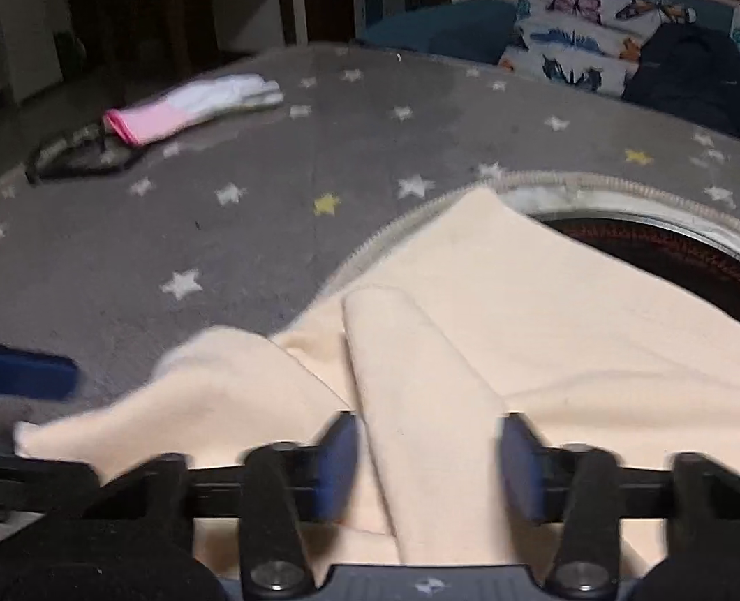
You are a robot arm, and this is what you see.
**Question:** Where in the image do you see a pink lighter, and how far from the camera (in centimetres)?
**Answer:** Pink lighter not visible

**Question:** Locate any garment with one point.
**Answer:** (570, 346)

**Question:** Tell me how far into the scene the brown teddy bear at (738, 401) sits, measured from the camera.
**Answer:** Not in this picture

